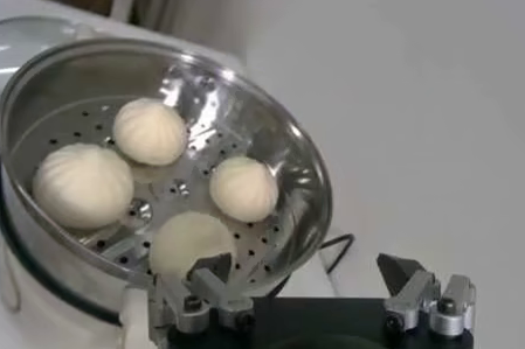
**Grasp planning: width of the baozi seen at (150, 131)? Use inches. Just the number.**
2.9

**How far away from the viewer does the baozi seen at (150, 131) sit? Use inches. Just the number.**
15.1

